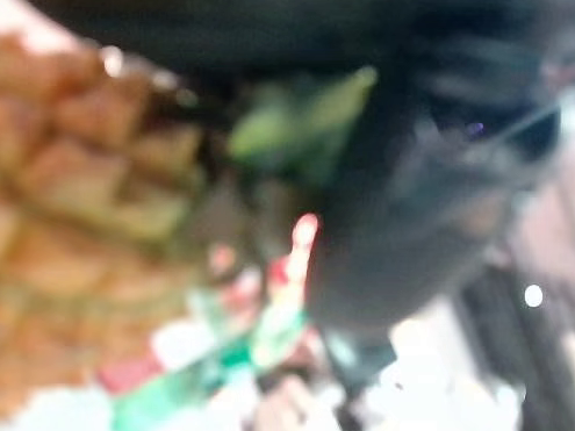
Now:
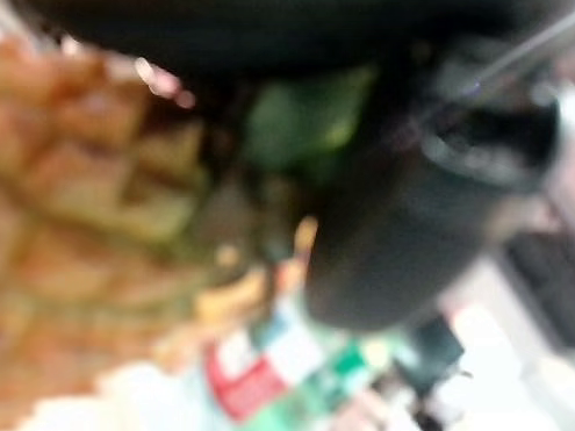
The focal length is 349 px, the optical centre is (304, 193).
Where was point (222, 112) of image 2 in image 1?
on the gripper
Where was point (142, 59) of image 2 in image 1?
on the gripper
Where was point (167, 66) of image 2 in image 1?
on the gripper
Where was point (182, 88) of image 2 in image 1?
on the gripper
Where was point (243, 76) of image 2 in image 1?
on the gripper
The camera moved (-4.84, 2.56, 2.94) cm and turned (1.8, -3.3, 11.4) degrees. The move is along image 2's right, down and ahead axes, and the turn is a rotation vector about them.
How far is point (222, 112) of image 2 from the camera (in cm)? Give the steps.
Same point in image 1: it moves with the camera, so can't triangulate
Estimated depth ≈ 7.9 cm
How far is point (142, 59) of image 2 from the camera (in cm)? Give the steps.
Same point in image 1: it moves with the camera, so can't triangulate
Estimated depth ≈ 6.5 cm
